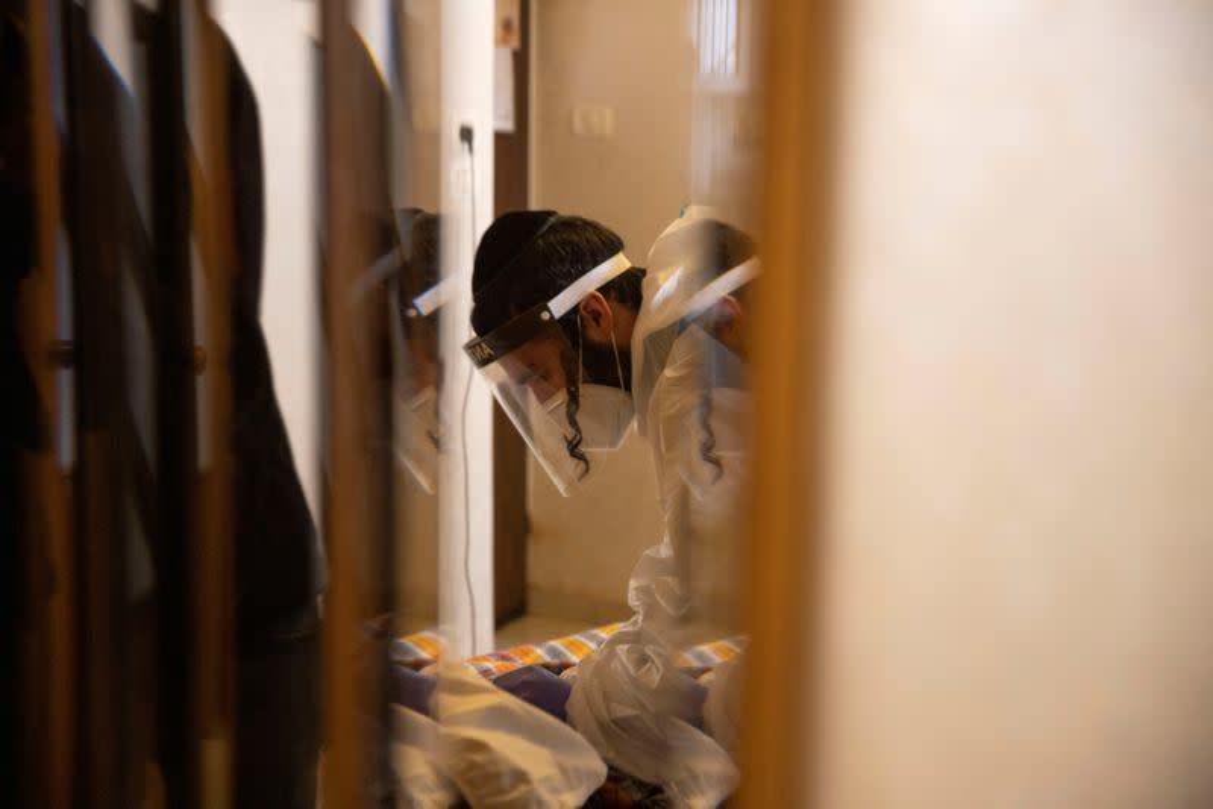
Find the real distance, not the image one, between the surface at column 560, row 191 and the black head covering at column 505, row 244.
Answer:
roughly 0.6 feet
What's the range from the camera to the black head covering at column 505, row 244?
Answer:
roughly 6.5 feet
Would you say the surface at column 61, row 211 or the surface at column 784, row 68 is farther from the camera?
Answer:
the surface at column 61, row 211
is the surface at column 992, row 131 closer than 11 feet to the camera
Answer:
yes
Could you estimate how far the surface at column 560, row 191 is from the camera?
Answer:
roughly 6.0 feet
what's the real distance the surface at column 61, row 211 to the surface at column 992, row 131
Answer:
roughly 3.6 feet
